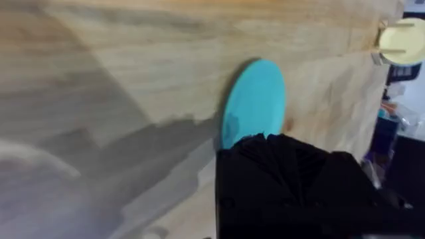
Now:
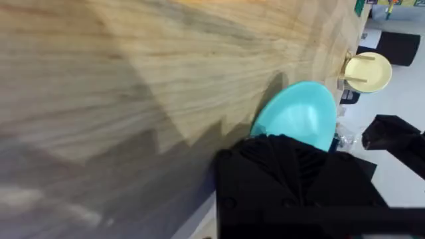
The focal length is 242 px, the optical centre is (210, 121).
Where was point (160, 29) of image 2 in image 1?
[80, 28]
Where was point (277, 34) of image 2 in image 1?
[240, 16]
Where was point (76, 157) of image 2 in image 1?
[22, 127]
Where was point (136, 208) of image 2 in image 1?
[93, 170]
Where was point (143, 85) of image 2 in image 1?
[74, 73]
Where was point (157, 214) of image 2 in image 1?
[119, 178]
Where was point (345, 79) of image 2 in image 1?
[380, 53]
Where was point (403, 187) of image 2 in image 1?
out of view
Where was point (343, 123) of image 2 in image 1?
[403, 103]
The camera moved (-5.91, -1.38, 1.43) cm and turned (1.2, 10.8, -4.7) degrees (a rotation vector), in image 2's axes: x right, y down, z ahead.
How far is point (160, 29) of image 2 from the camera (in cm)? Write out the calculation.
In image 1: (80, 28)
Lens distortion: small
With the camera's turn undone = (80, 28) rotated by (-1.2, -10.8, 4.7) degrees = (25, 9)
Disparity in x = 25 − 160 = -135 px
Pixels from centre = 25 − 210 = -185 px
Depth = (focal length × move right − pixels from centre × move ahead) ÷ disparity = (242 × (-5.91) − (-185) × 1.43) ÷ (-135) = (-1430.22 − (-264.55)) ÷ (-135) = -1165.67 ÷ (-135) = 8.6 cm
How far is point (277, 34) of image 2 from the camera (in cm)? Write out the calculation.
In image 1: (240, 16)
Lens distortion: small
With the camera's turn undone = (240, 16) rotated by (-1.2, -10.8, 4.7) degrees = (202, 24)
Disparity in x = 202 − 277 = -75 px
Pixels from centre = 202 − 210 = -8 px
Depth = (focal length × move right − pixels from centre × move ahead) ÷ disparity = (242 × (-5.91) − (-8) × 1.43) ÷ (-75) = (-1430.22 − (-11.44)) ÷ (-75) = -1418.78 ÷ (-75) = 18.9 cm
